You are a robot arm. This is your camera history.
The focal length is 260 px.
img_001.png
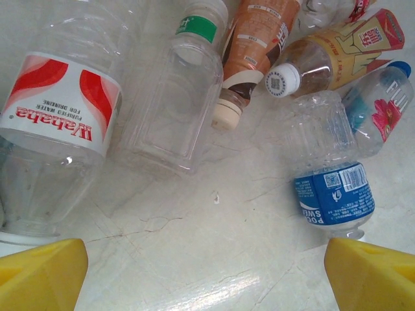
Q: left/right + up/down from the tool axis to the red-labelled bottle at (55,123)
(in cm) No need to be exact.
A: Left 8 cm / up 3 cm.
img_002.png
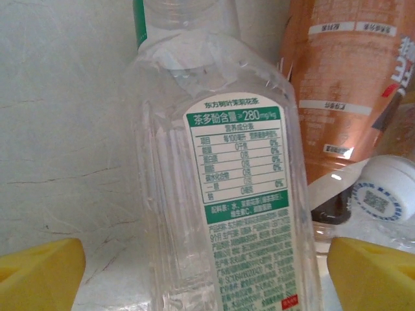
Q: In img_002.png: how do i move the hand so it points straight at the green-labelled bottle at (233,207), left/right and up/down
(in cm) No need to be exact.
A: Right 1 cm / up 3 cm.
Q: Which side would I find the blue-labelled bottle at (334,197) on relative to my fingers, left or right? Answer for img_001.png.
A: Right.
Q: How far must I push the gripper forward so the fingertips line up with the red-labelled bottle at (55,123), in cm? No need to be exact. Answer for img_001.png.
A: 7 cm.
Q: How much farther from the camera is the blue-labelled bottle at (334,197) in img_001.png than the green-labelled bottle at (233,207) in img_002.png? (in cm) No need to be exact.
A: 15 cm.
